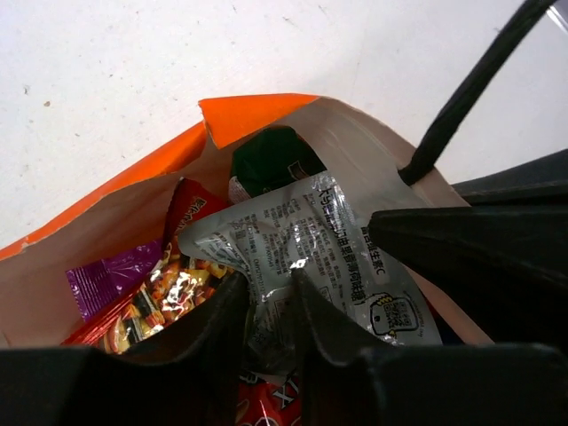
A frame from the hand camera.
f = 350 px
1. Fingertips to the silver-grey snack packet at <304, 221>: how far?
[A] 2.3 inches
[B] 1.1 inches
[B]
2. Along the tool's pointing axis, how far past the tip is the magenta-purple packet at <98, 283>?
0.4 inches
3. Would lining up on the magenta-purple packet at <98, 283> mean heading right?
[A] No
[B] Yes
[A]
